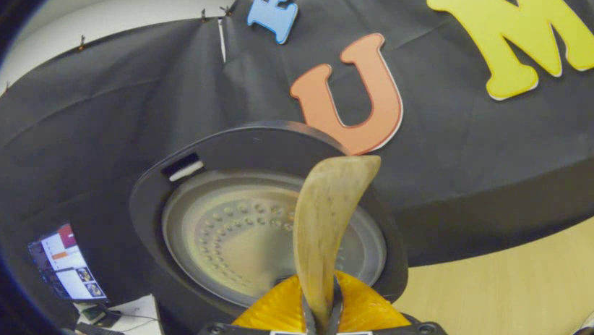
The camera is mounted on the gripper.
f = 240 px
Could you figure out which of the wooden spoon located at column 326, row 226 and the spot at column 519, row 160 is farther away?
The spot at column 519, row 160.

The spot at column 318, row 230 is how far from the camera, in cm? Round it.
About 9 centimetres.

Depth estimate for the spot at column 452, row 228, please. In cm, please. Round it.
About 45 centimetres.

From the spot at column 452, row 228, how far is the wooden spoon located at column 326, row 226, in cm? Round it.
About 51 centimetres.

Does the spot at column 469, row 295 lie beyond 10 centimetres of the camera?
Yes.

